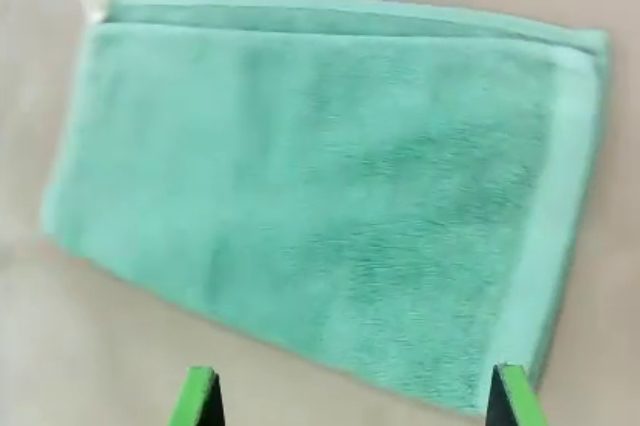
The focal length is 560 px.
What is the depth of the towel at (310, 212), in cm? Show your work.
Real span ≈ 18.6 cm
Endpoints: (279, 342), (363, 0)
Apparent span = √((363 - 279)² + (342 - 0)²) = 352 px
Distance from the camera = focal length × real span / apparent span = 560 × 18.6 / 352 = 29.6 cm
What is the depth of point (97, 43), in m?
0.360
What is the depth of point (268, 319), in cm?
30.2
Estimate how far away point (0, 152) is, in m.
0.440
